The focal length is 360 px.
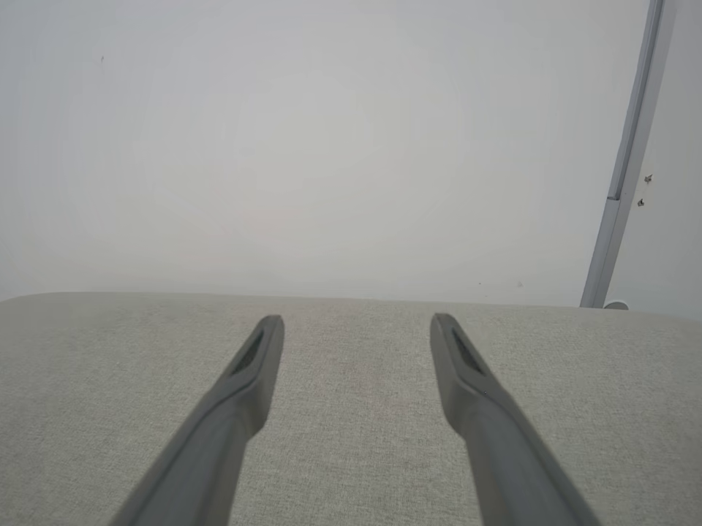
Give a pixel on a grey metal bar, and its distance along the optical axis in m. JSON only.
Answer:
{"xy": [627, 154], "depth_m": 0.487}

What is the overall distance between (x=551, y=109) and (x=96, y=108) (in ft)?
2.141

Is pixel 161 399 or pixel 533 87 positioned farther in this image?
pixel 533 87

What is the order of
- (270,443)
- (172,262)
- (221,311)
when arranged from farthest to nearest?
(172,262)
(221,311)
(270,443)

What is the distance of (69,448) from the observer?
276 millimetres

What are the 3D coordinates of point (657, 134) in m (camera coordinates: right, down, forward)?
(0.407, -0.170, 0.467)

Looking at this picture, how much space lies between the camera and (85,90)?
20.38 inches

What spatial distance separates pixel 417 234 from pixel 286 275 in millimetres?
233

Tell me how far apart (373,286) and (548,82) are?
38.7 cm

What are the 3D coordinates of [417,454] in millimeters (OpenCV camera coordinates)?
(47, 135, 255)

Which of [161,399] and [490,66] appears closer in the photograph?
[161,399]

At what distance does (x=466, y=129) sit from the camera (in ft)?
1.661

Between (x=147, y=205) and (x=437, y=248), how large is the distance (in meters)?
0.479

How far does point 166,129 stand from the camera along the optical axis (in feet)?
1.753

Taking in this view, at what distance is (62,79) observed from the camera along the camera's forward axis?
510 millimetres

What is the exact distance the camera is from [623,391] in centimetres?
30.2

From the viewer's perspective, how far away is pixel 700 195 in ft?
1.628

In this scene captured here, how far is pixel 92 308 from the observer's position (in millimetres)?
505
